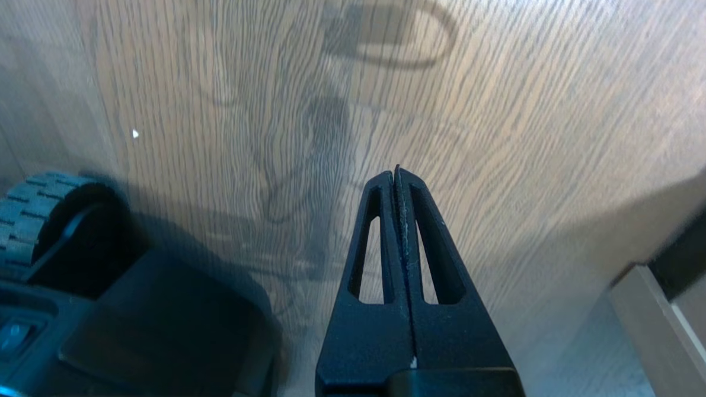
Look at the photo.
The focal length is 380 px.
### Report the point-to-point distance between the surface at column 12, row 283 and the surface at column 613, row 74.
536 millimetres.

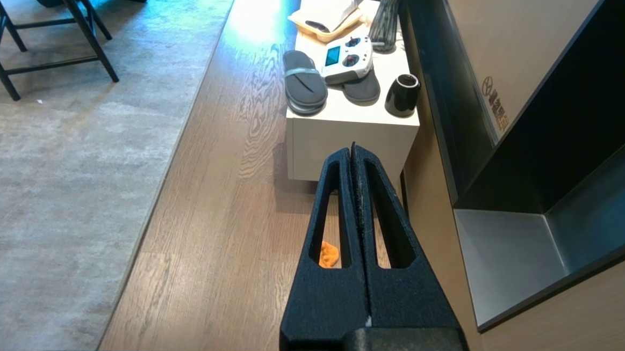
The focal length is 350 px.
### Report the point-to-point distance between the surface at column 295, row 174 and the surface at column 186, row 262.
453 millimetres.

